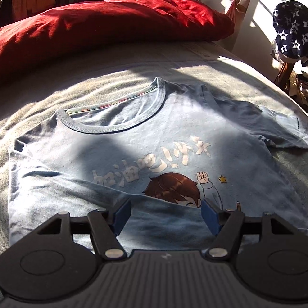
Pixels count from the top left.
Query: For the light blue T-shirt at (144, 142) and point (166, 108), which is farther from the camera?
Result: Point (166, 108)
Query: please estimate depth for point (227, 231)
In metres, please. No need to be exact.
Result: Approximately 0.07 m
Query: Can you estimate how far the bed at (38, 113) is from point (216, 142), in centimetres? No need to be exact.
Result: Approximately 31 cm
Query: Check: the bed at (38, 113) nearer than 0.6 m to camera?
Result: Yes
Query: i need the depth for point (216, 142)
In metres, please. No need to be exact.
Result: Approximately 0.24 m
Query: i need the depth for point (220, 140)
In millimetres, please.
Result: Approximately 248 mm
